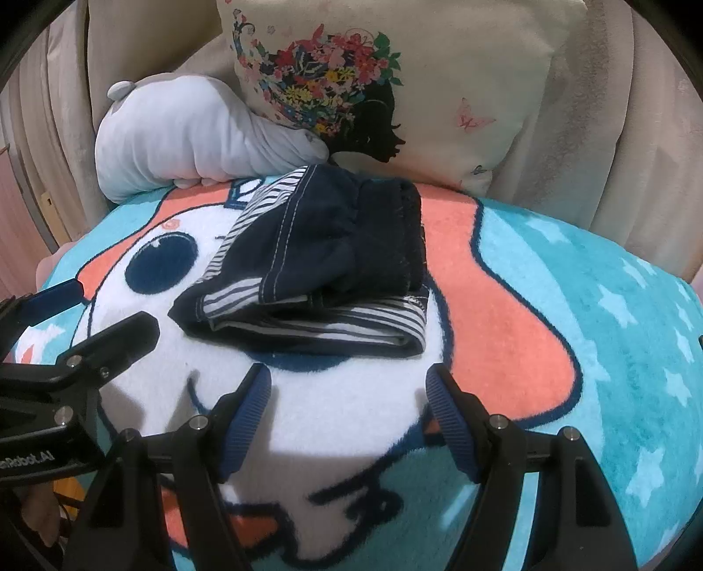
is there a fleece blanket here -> yes
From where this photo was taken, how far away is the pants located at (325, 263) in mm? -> Maybe 128 mm.
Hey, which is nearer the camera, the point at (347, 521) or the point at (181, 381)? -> Closer: the point at (347, 521)
